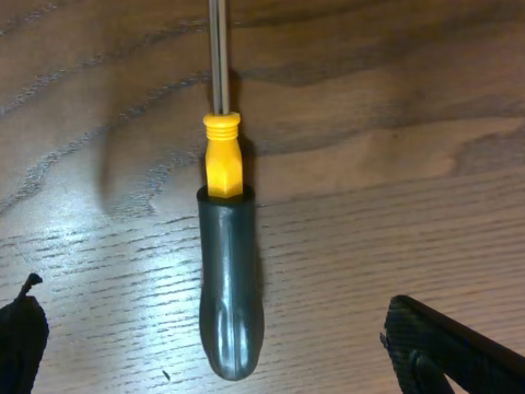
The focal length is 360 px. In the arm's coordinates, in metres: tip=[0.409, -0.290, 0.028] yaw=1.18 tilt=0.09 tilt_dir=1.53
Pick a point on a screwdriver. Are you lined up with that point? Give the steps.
Screwdriver: pixel (231, 313)
Going straight down, the gripper lands at: (206, 277)
Error right in the picture ≈ 0.008 m
Error up in the picture ≈ -0.014 m
Picture right, in the arm's axes = (cos(yaw), sin(yaw)) = (cos(1.18), sin(1.18)) = (0.381, 0.925)
Picture up, in the arm's axes = (-sin(yaw), cos(yaw)) = (-0.925, 0.381)
Move = error right × picture right + error up × picture up = 0.008 × (0.381, 0.925) + (-0.014) × (-0.925, 0.381) = (0.016, 0.002) m
New position = tip + move = (0.409, -0.290) + (0.016, 0.002) = (0.425, -0.288) m
Length of the move = √(0.016² + 0.002²) = 0.016 m
Lined up (within 0.02 m)? 0.016 < 0.02, so yes
